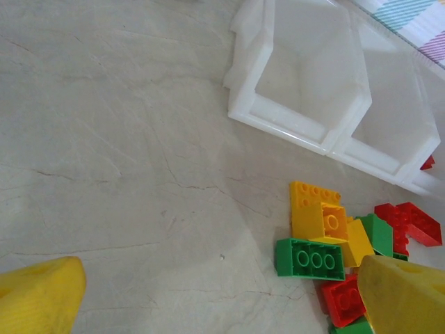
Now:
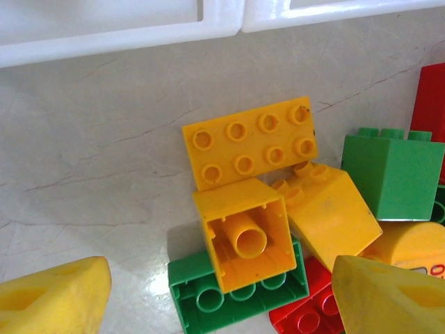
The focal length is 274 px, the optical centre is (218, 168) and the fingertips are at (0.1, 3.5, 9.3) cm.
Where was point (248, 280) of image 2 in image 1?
[333, 237]
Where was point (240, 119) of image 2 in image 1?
[316, 187]
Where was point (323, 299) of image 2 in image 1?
[350, 291]
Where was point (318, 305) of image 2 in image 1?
[347, 293]
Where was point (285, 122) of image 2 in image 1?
[332, 196]
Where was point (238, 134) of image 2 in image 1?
[316, 192]
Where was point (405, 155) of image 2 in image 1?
[379, 224]
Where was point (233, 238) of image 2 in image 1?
[327, 216]
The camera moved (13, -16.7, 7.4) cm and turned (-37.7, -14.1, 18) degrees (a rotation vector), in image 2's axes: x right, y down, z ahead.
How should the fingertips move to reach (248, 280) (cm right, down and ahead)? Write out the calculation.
In image 1: (333, 237)
Lens distortion: small
With the camera's turn undone = (333, 237) rotated by (37.7, 14.1, -18) degrees = (432, -21)
Shift in y = -21 - 280 = -301 px
Pixels from centre = -21 - 168 = -189 px
Depth = (focal length × move down - pixels from centre × move ahead) / shift = (274 × (-16.7) - (-189) × 7.4) / (-301) = (-4575.8 - (-1398.6)) / (-301) = -3177.2 / (-301) = 10.6 cm
Right of the camera = (x - centre x) × depth / focal length = (248 - 218) × 10.6 / 274 = 1.2 cm
Down from the camera = (y - centre y) × depth / focal length = (280 - 168) × 10.6 / 274 = 4.3 cm
From the fingertips = (right, down, depth) - fingertips = (1.2, 4.3, 10.6) - (0.1, 3.5, 9.3) = (1.1, 0.8, 1.3) cm
Between the fingers? maybe
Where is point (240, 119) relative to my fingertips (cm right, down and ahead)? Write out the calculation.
In image 1: (316, 187)
Lens distortion: small
With the camera's turn undone = (316, 187) rotated by (37.7, 14.1, -18) degrees = (409, -92)
Shift in y = -92 - 119 = -211 px
Pixels from centre = -92 - 168 = -260 px
Depth = (focal length × move down - pixels from centre × move ahead) / shift = (274 × (-16.7) - (-260) × 7.4) / (-211) = (-4575.8 - (-1924)) / (-211) = -2651.8 / (-211) = 12.6 cm
Right of the camera = (x - centre x) × depth / focal length = (240 - 218) × 12.6 / 274 = 1.0 cm
Down from the camera = (y - centre y) × depth / focal length = (119 - 168) × 12.6 / 274 = -2.3 cm
From the fingertips = (right, down, depth) - fingertips = (1.0, -2.3, 12.6) - (0.1, 3.5, 9.3) = (0.9, -5.8, 3.3) cm
Between the fingers? no
